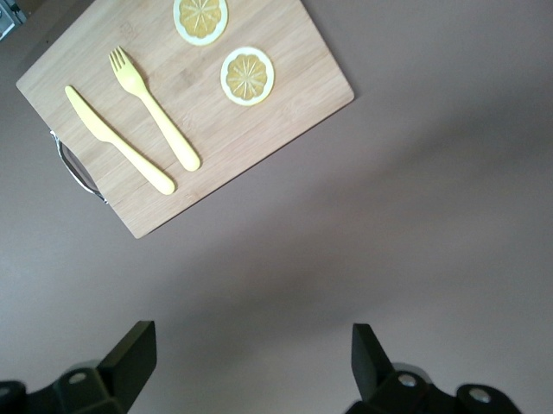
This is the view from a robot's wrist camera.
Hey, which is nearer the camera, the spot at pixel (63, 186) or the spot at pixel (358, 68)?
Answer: The spot at pixel (358, 68)
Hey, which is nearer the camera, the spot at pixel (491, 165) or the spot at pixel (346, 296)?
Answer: The spot at pixel (491, 165)
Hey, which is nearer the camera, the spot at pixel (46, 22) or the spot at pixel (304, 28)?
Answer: The spot at pixel (304, 28)
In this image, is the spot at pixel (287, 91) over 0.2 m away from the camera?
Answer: Yes
